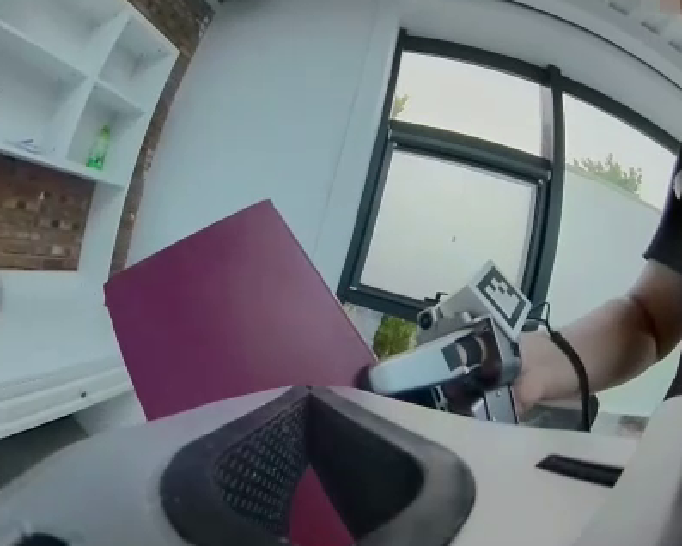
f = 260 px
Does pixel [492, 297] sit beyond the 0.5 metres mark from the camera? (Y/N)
N
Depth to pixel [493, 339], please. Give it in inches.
7.9 inches
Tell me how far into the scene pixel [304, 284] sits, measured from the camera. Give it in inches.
7.6 inches
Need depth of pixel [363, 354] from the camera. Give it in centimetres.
18.5 centimetres
